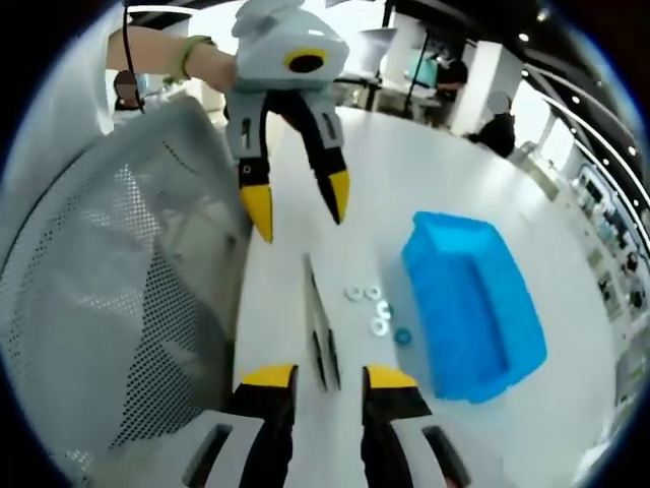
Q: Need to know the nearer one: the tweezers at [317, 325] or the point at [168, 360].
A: The point at [168, 360].
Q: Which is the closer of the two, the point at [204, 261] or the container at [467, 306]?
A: The point at [204, 261].
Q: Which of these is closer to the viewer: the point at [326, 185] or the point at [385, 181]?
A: The point at [326, 185].
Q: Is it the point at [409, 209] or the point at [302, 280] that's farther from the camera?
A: The point at [409, 209].
